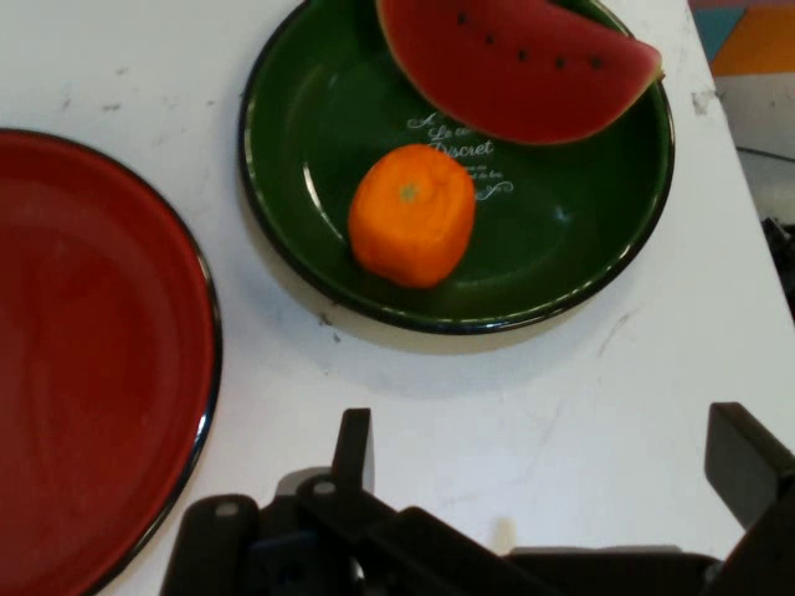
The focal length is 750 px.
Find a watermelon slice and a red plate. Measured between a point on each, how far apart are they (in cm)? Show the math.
Watermelon slice: at (517, 70), depth ≈ 37.7 cm
Red plate: at (88, 348), depth ≈ 36.6 cm
Offset in the image plane ≈ 25.1 cm
Depth offset = 37.7 − 36.6 = 1.1 cm
Distance = √(offset in the image plane² + depth offset²) = √(25.1² + 1.1²) = 25.1 cm
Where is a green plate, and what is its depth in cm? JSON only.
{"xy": [559, 236], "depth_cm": 39.7}
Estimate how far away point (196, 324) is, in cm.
35.2
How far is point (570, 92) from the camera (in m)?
0.37
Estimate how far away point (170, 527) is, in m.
0.34
